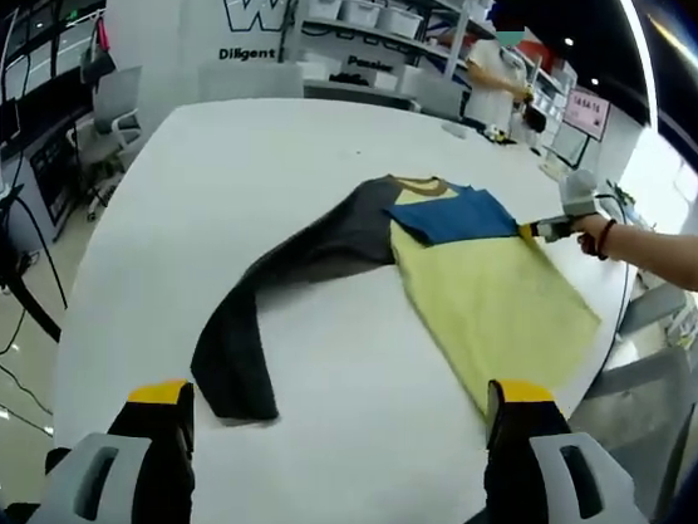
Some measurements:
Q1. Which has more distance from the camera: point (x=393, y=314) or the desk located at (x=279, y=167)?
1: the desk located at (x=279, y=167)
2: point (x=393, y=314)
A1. 1

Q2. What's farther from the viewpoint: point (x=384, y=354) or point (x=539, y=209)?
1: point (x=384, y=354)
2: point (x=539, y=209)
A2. 2

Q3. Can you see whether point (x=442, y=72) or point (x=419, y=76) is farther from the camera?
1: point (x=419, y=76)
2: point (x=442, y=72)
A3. 2

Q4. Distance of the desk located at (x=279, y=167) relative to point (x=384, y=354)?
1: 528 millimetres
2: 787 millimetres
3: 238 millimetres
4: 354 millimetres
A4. 4

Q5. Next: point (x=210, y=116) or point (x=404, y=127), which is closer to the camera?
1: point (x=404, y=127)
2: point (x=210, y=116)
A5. 2

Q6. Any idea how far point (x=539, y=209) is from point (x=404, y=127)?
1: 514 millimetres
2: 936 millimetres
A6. 1

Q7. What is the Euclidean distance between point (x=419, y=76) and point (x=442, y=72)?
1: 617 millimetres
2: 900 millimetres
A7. 2

